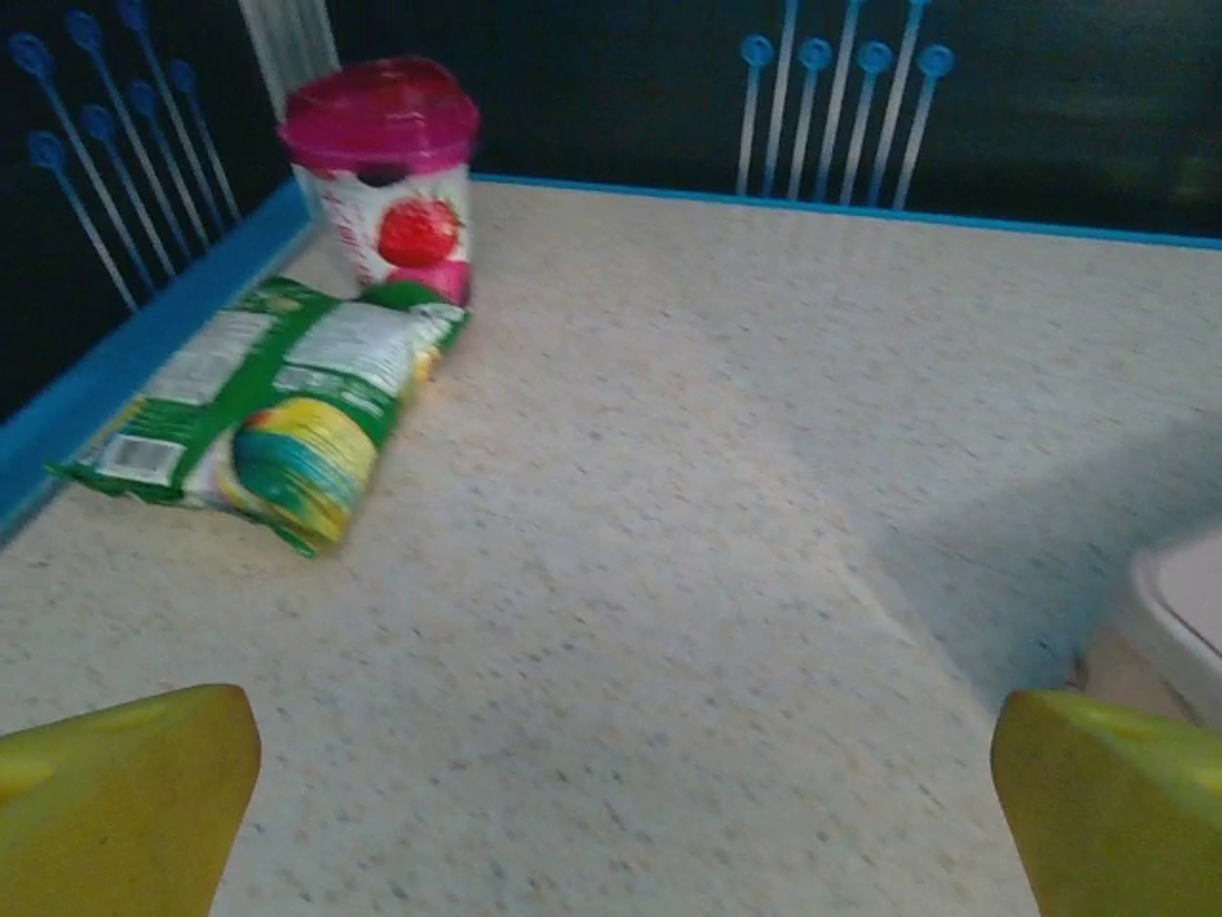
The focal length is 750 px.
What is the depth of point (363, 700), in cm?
25.3
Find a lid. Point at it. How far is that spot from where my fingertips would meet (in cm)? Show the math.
Where the fingertips would meet: at (621, 730), depth: about 9.3 cm
Lid: at (388, 109), depth: about 34.8 cm
Forward = object depth - fingertip depth = 34.8 - 9.3 = 25.5 cm
Right of the fingertips: about -10.6 cm
Down from the fingertips: about -19.8 cm
Distance = sqrt(forward^2 + right^2 + down^2) = sqrt(25.5^2 + (-10.6)^2 + (-19.8)^2) = 34.0 cm
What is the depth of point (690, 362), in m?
0.386
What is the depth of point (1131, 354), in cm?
38.6
